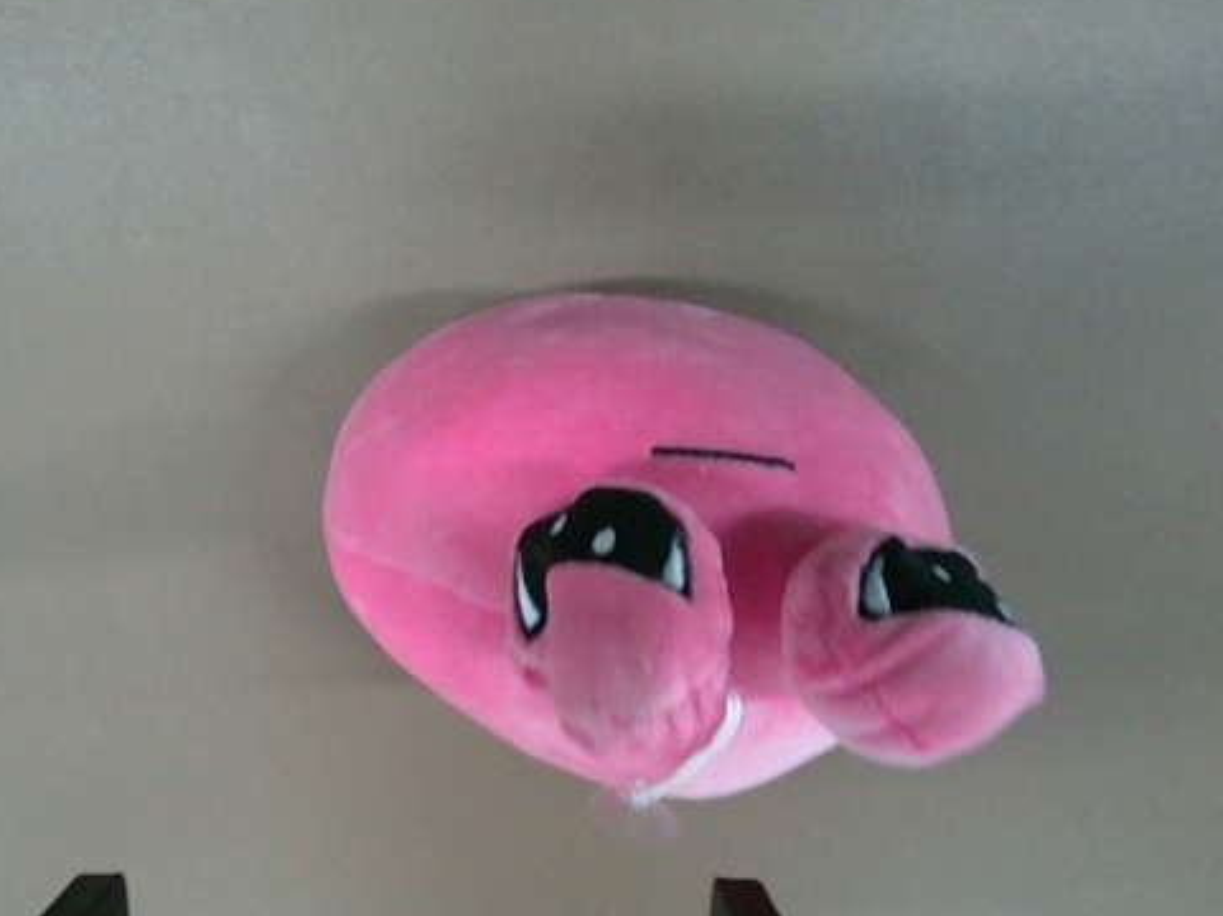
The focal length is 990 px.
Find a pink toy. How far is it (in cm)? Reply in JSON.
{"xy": [629, 525], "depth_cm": 20.0}
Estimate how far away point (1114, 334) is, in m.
0.35
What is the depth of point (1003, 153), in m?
0.33
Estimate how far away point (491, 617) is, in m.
0.25
